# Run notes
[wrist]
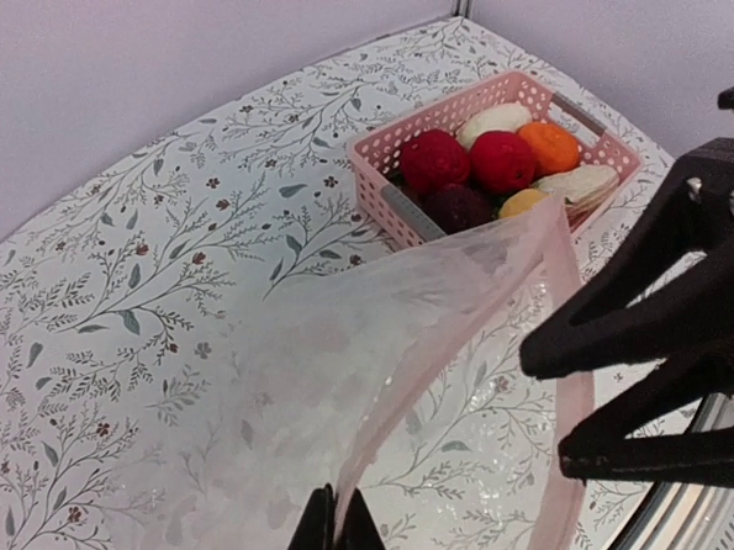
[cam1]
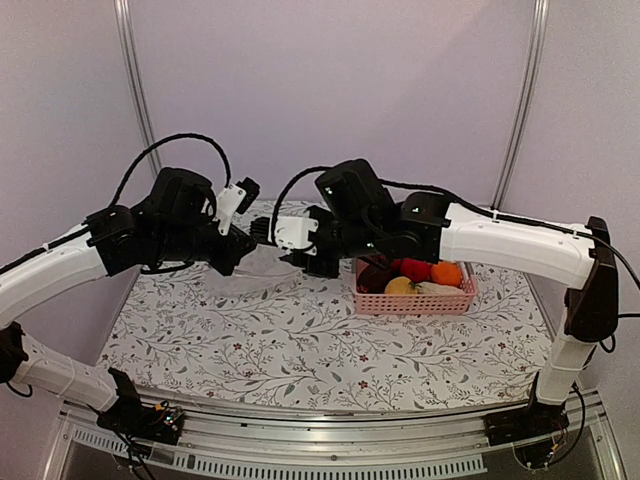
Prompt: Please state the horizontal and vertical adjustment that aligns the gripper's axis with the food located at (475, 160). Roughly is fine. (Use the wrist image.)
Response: right: 15 cm, up: 3 cm

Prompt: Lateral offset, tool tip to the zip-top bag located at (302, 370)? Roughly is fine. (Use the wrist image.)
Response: left: 3 cm

